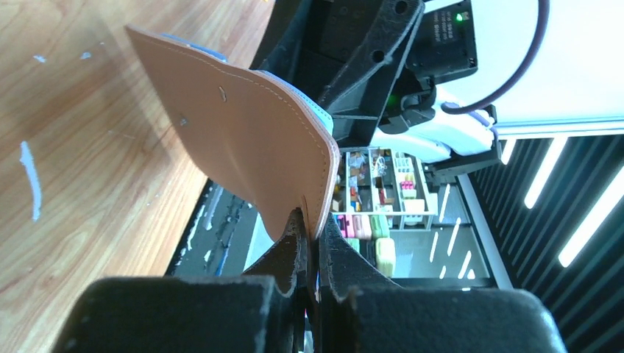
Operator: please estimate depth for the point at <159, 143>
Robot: 0.224m
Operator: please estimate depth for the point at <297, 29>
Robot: 0.206m
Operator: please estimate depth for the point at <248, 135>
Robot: 0.146m
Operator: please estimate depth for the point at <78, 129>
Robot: 0.157m
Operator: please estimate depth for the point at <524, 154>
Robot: 3.750m
